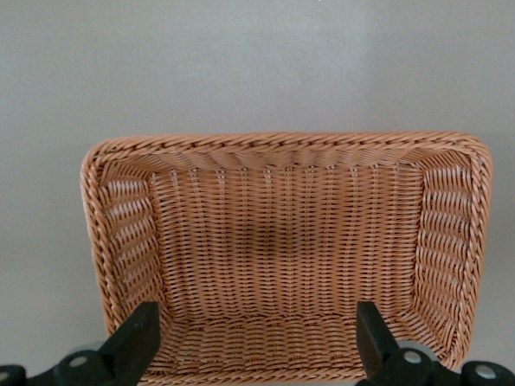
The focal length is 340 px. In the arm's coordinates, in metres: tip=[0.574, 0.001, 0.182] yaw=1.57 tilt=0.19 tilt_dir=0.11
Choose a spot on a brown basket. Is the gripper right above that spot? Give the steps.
Brown basket: pixel (256, 234)
Going straight down, the gripper lands at: (265, 196)
Offset right in the picture ≈ -0.011 m
Offset up in the picture ≈ -0.041 m
Picture right, in the arm's axes = (cos(yaw), sin(yaw)) = (cos(1.57), sin(1.57)) = (0.001, 1.000)
Picture up, in the arm's axes = (-sin(yaw), cos(yaw)) = (-1.000, 0.001)
Move = offset right × picture right + offset up × picture up = -0.011 × (0.001, 1.000) + (-0.041) × (-1.000, 0.001) = (0.041, -0.011) m
New position = tip + move = (0.574, 0.001) + (0.041, -0.011) = (0.615, -0.010) m
Distance to move = √(0.041² + (-0.011)²) = 0.042 m
Lined up (within 0.02 m)? 0.042 ≥ 0.02, so no
